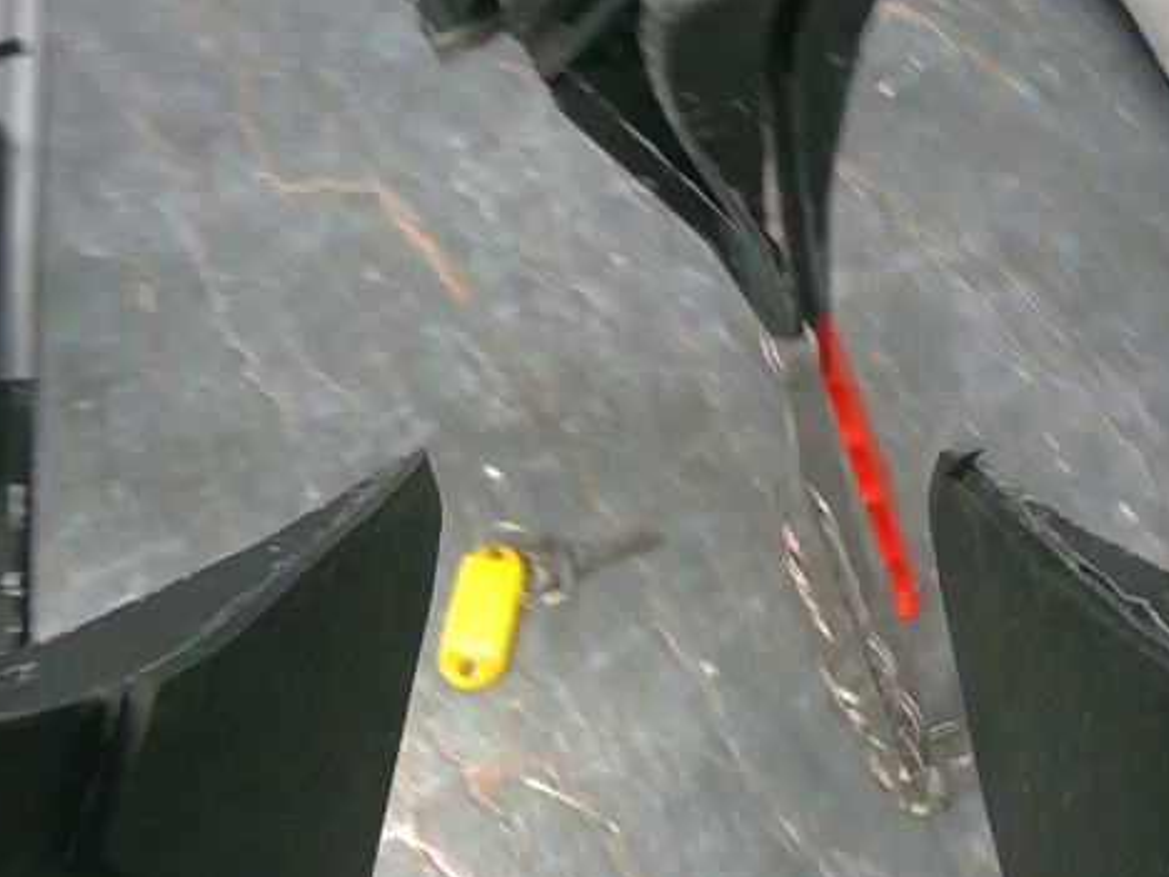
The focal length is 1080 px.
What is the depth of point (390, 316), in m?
0.43
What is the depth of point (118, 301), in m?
0.44
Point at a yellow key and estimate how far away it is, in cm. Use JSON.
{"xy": [483, 615], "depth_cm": 35.7}
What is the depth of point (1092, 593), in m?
0.09
